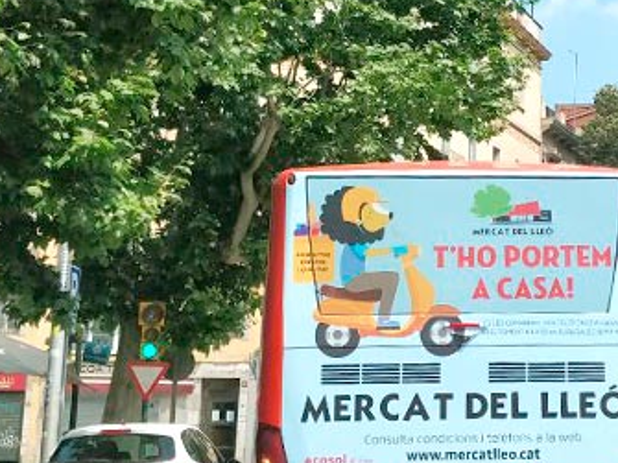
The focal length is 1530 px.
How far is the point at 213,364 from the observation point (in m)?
49.2

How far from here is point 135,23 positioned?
1385cm

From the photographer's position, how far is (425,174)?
9966 mm

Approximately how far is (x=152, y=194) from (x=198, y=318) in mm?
7411

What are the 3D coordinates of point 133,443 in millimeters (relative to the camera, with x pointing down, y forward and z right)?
(2210, 16496, -1802)

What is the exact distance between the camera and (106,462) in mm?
16211

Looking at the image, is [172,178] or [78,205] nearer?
[78,205]

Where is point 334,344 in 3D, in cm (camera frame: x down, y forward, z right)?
(70, 969, 17)

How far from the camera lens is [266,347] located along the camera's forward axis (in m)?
9.72

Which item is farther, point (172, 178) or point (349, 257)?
point (172, 178)

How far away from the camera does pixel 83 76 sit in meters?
14.1

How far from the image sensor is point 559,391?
9.61 m

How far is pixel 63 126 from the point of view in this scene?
13.7 meters

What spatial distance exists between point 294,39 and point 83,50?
9799mm

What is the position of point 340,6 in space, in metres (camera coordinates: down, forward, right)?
(-3.47, 23.68, 0.48)

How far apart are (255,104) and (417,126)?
8.46ft

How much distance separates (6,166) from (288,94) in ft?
30.6

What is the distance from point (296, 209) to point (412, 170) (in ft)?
2.60

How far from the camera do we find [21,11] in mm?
13874

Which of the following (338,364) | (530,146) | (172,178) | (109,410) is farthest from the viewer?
(530,146)

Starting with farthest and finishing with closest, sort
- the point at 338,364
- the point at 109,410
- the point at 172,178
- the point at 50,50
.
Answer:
the point at 109,410
the point at 172,178
the point at 50,50
the point at 338,364

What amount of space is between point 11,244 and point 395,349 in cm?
646

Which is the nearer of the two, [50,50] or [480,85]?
[50,50]
